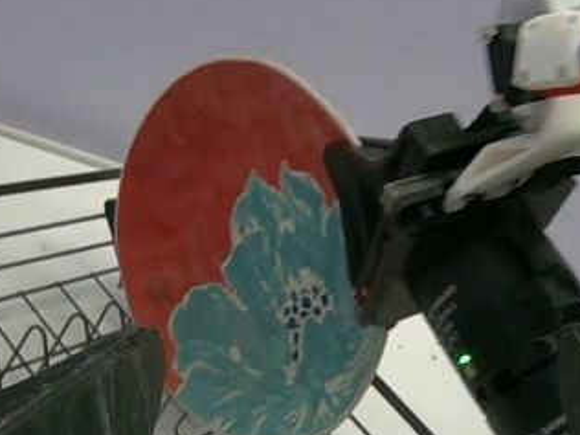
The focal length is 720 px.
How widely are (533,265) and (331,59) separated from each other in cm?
50.8

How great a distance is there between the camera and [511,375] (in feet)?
0.736

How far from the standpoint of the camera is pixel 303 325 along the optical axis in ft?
1.265

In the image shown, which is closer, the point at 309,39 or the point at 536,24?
the point at 536,24

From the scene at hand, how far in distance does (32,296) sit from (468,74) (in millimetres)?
451

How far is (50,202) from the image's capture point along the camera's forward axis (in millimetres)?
685

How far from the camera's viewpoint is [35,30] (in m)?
0.710

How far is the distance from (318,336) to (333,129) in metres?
0.110

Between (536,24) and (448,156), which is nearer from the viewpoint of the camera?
(536,24)

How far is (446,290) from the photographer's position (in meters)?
0.247

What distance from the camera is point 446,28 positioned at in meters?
0.689

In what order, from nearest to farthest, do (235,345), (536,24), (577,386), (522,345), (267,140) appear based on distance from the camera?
(577,386), (536,24), (522,345), (267,140), (235,345)

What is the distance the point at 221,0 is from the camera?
0.685 m

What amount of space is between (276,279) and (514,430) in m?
0.196

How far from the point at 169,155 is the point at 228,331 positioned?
0.355 ft

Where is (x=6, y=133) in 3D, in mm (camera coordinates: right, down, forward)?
(-275, -81, 751)

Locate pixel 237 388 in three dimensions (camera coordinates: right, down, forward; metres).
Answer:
(-0.030, 0.100, 0.422)

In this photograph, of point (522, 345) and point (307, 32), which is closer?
point (522, 345)

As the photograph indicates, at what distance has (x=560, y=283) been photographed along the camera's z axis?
0.233m

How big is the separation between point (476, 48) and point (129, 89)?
1.128 feet

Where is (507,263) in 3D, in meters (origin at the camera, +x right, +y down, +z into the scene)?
(0.074, 0.016, 0.238)

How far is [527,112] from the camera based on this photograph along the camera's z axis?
203mm

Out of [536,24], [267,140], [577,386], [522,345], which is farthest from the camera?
[267,140]
